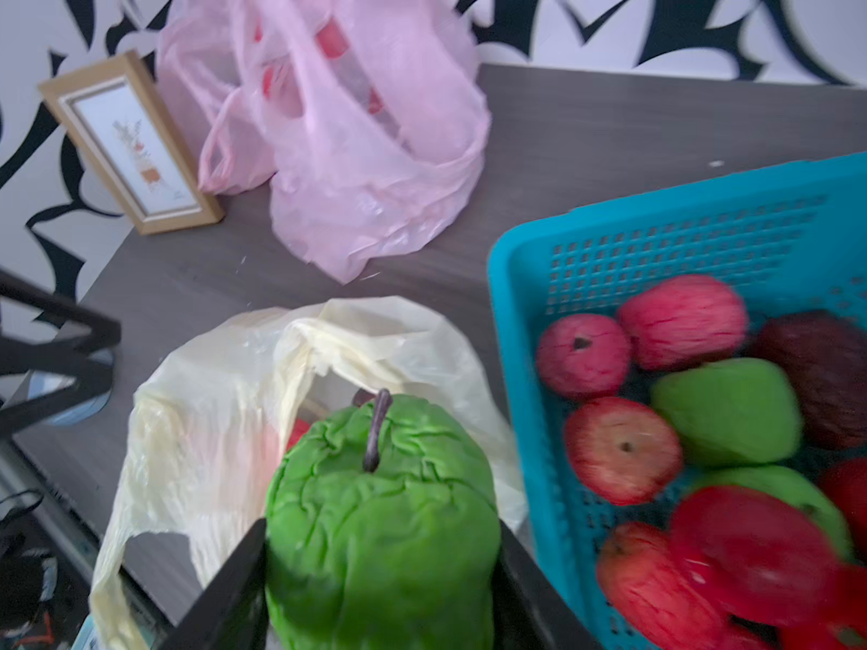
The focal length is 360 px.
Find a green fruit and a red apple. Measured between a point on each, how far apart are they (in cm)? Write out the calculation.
Green fruit: at (728, 404), depth ~ 22.5 cm
Red apple: at (620, 441), depth ~ 23.3 cm
Difference in the image plane ~ 6.6 cm
Depth difference = 23.3 - 22.5 = 0.8 cm
Total distance = sqrt(difference in the image plane**2 + depth difference**2) = sqrt(6.6**2 + 0.8**2) = 6.6 cm
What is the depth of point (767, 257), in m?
0.252
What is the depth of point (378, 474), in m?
0.083
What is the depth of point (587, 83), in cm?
43.1
